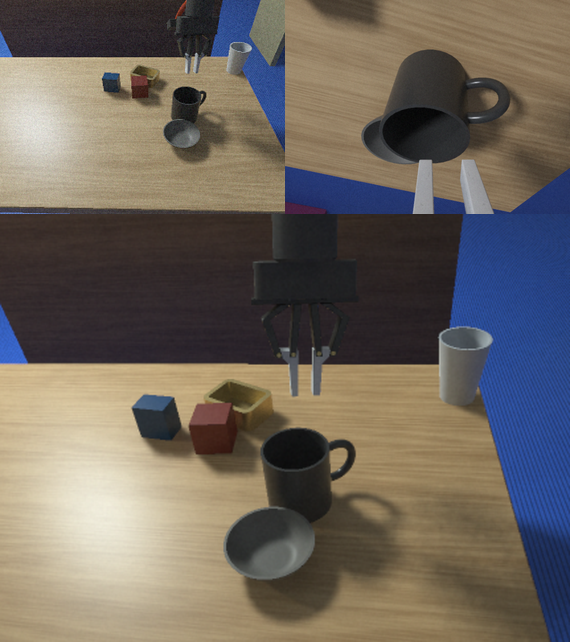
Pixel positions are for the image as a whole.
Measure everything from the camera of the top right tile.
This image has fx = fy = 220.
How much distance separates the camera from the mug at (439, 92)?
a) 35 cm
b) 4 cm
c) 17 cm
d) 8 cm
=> c) 17 cm
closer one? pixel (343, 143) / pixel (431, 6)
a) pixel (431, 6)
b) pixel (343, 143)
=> a) pixel (431, 6)
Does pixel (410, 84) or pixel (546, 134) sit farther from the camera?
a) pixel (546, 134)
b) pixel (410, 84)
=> a) pixel (546, 134)
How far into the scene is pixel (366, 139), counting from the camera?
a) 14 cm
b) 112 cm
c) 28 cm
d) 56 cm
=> c) 28 cm
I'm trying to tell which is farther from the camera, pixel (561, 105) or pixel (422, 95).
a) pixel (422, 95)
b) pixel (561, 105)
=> b) pixel (561, 105)
